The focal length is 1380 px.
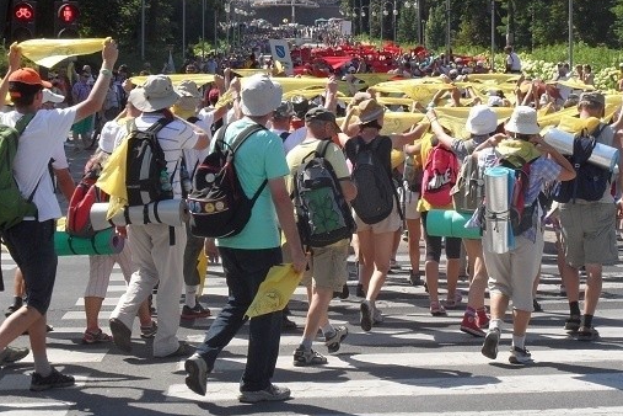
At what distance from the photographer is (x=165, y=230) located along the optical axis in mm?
9145

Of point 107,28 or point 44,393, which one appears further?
point 107,28

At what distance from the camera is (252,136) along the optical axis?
7.76m

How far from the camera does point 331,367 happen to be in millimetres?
9253

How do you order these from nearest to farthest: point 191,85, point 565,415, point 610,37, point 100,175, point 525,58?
1. point 565,415
2. point 100,175
3. point 191,85
4. point 525,58
5. point 610,37

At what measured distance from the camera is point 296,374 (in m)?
8.99

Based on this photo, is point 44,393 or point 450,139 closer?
point 44,393

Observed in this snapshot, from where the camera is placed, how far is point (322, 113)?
355 inches

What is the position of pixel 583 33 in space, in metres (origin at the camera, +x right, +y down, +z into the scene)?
(14.67, -9.39, 74.12)

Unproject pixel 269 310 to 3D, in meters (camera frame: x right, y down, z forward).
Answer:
(-0.24, 0.58, 7.86)

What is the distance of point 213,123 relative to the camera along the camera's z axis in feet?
41.0

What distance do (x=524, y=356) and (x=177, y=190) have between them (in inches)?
101

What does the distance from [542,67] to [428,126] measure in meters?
34.9

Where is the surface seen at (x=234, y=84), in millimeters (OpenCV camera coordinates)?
(-677, -1081, 12095)

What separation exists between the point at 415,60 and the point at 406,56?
205 inches

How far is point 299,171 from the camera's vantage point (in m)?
8.78

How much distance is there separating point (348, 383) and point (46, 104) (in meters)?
3.63

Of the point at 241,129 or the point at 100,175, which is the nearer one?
the point at 241,129

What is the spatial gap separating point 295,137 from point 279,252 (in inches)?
127

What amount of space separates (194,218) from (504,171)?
2.38 meters

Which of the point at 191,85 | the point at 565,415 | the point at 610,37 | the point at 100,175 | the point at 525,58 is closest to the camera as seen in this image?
the point at 565,415

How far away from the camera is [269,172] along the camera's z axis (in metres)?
7.71

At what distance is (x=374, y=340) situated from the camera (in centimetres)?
1037
